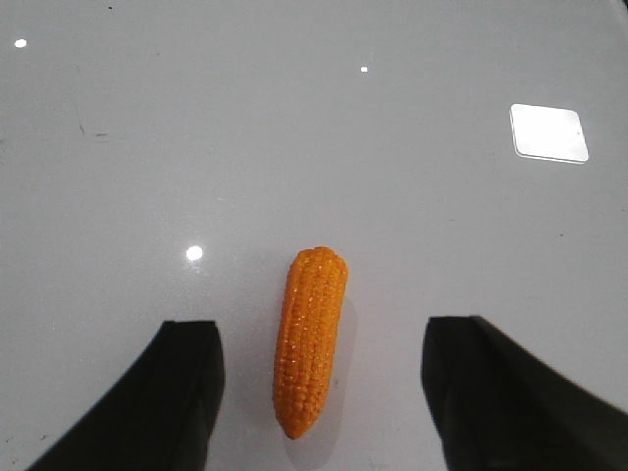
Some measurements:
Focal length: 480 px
Would you say the corn is wider than 1.8 cm? Answer yes or no.
yes
Estimate the actual length of the corn. Report lengths in cm. Just the number.
13.8
If I'm looking through this camera, how far away is the corn in cm? Just the number.
33.2
